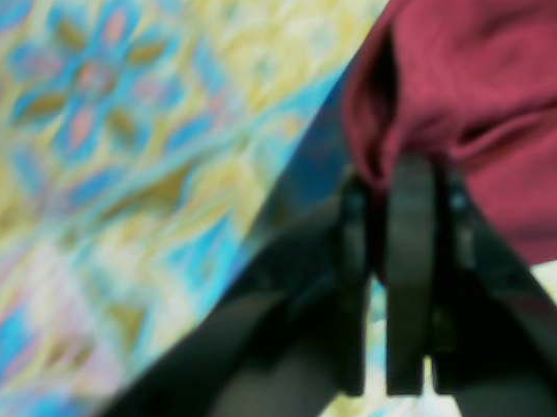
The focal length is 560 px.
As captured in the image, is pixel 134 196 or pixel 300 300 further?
pixel 134 196

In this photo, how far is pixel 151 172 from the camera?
0.23m

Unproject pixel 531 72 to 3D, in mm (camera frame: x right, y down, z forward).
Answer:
(106, -58, 221)

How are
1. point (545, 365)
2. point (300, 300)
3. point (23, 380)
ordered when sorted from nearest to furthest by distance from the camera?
point (545, 365) < point (300, 300) < point (23, 380)

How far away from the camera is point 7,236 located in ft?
0.76

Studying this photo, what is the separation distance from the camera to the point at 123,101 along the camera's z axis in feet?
0.79

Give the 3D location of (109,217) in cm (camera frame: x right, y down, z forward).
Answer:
(-6.1, 0.4, 23.0)

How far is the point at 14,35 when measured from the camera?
248mm

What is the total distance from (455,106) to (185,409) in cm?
17.8

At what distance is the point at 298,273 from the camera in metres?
0.09

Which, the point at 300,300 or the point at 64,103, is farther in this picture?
the point at 64,103

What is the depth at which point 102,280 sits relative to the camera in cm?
22.5

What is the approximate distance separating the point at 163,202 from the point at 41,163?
47mm

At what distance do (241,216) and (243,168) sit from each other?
1.9 cm

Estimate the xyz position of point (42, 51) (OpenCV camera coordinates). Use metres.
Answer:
(-0.089, -0.061, 0.247)

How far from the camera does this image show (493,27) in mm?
227

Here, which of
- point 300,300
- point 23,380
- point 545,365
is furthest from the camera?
point 23,380

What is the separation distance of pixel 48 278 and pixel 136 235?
0.03m

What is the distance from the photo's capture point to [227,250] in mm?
225

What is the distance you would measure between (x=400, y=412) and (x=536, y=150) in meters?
0.12

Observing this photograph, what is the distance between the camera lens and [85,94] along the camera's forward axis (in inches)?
9.51
